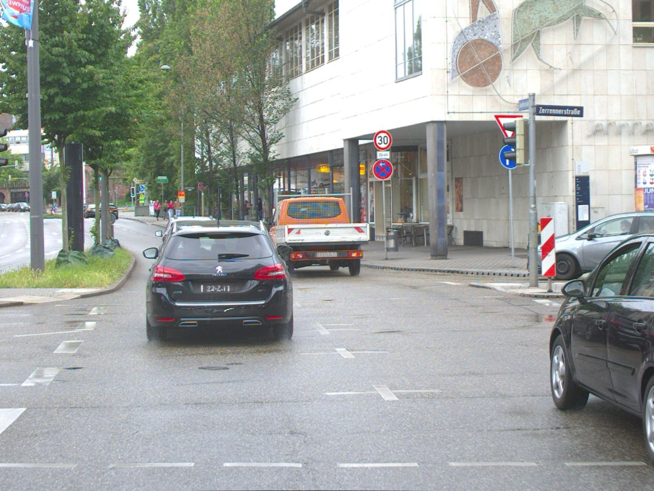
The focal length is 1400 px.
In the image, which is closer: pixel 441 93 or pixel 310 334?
pixel 310 334

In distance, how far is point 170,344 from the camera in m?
16.0

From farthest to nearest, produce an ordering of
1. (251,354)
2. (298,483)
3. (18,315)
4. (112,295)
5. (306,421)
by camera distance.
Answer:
(112,295) → (18,315) → (251,354) → (306,421) → (298,483)

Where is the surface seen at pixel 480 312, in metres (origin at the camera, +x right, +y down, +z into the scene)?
(2.34, 1.01, 21.36)

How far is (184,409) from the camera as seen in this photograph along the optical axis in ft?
37.7

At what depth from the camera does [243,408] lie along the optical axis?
11.4 metres

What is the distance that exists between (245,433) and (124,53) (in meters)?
23.2

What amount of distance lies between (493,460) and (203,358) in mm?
6956

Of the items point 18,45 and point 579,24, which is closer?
point 18,45

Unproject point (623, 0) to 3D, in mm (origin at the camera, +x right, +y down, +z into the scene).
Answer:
(8348, -6846, 39614)

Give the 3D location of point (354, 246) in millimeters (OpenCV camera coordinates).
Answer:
(664, 25, 34266)

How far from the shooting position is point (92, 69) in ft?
108

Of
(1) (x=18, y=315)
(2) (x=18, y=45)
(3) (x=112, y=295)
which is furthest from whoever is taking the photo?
(2) (x=18, y=45)

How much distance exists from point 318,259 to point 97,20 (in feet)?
24.3

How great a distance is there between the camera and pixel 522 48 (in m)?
39.0

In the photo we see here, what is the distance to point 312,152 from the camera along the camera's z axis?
62853mm

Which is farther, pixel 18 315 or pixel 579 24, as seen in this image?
pixel 579 24

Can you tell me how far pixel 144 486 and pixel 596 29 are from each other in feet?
109

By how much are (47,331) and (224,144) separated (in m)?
61.0

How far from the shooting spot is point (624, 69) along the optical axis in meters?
39.7

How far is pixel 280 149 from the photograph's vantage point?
212ft

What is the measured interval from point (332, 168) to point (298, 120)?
111 inches

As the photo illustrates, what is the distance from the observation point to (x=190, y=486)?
322 inches
